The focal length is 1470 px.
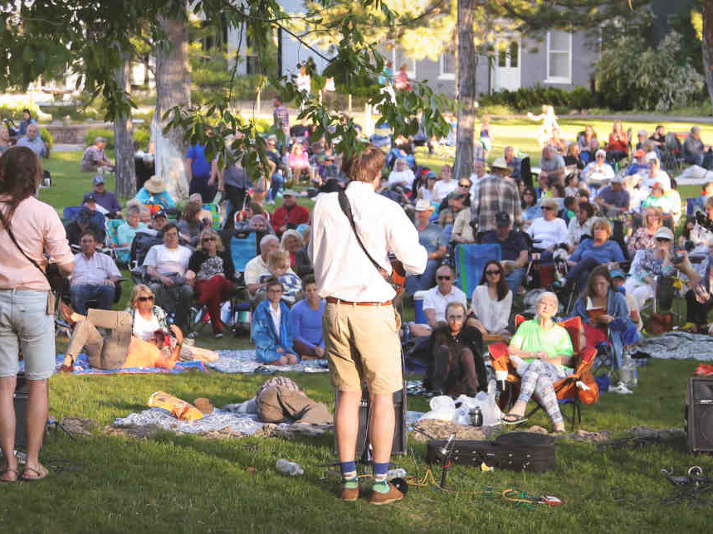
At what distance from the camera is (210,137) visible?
780cm

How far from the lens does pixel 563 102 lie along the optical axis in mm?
39535

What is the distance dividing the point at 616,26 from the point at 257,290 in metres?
24.6

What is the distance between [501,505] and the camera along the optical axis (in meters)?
6.44

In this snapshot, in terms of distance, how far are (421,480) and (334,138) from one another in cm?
192

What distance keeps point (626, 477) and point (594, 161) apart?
1938 cm

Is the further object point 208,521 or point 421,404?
point 421,404

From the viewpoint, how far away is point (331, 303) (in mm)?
6018

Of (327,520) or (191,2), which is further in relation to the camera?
(191,2)

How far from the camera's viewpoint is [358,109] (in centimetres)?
4004

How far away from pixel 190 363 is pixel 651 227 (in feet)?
16.9

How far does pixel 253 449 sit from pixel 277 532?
182 centimetres

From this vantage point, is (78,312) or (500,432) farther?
(78,312)

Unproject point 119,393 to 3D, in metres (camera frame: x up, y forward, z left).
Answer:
(-0.90, 10.53, 1.69)

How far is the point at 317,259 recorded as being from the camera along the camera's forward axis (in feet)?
19.9

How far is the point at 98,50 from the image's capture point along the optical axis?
7.14 meters

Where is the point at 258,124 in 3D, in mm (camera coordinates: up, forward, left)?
(926, 9583, 637)

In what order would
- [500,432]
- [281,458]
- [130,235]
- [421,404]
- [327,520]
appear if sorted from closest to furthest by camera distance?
[327,520] < [281,458] < [500,432] < [421,404] < [130,235]

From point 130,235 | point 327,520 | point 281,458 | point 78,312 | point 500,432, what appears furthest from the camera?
point 130,235

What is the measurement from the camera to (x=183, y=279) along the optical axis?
14.2m

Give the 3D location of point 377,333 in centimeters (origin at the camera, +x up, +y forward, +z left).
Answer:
(-27, 600, -9)

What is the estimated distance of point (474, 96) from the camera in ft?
86.5

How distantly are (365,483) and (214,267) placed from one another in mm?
7926
